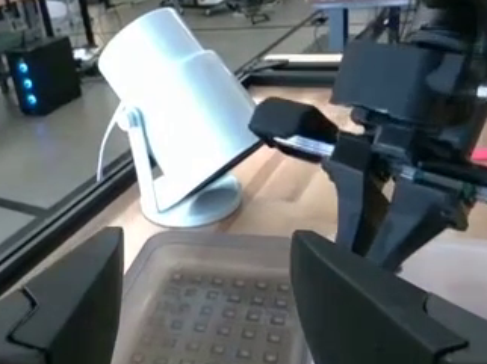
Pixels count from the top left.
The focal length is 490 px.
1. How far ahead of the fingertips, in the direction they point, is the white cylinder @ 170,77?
Something like 0.316 metres.
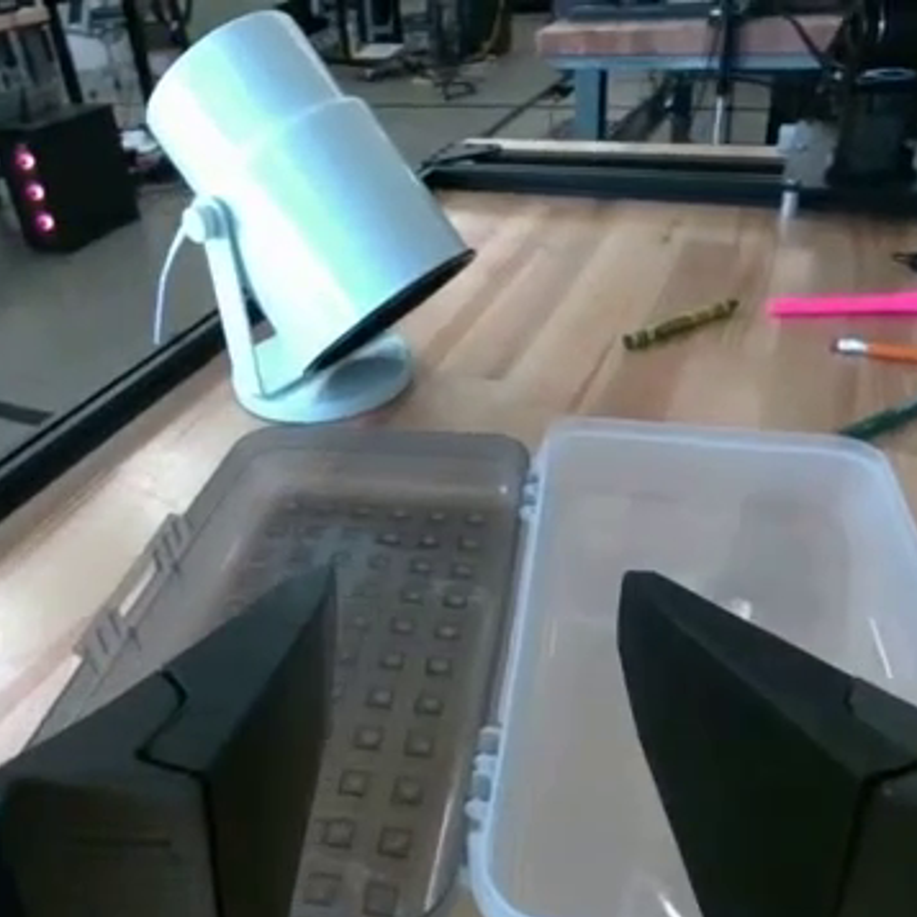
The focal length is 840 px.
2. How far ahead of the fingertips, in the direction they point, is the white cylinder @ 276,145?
Something like 0.308 metres.
